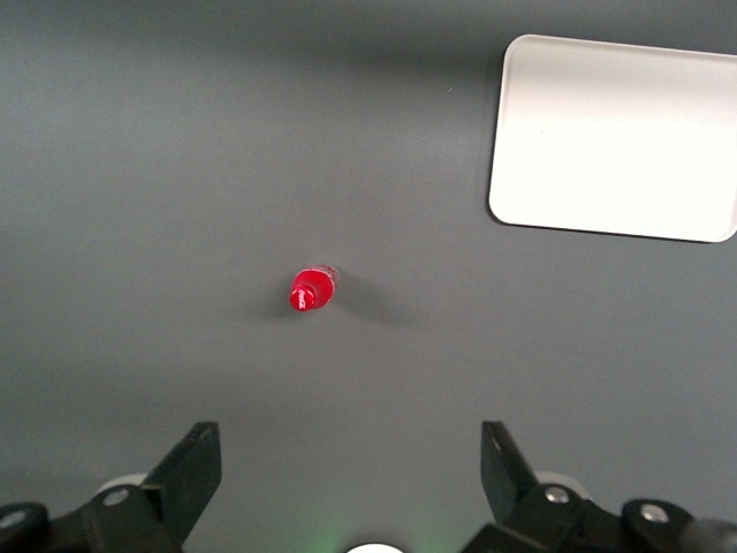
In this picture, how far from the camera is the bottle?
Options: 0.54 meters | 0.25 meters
0.54 meters

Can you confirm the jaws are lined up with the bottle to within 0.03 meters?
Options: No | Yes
No

